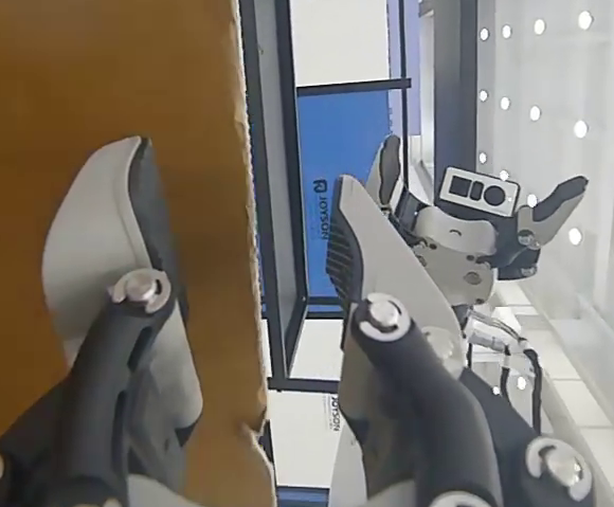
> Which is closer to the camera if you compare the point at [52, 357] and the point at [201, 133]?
The point at [201, 133], it seems.
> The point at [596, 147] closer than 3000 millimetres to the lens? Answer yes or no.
no
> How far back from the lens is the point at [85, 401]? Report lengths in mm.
Close to 78 millimetres.
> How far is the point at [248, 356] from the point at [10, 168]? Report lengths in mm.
Best guess: 104 millimetres.
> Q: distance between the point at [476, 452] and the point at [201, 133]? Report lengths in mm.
Just about 109 millimetres.
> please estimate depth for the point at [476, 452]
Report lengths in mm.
Maybe 76 millimetres.
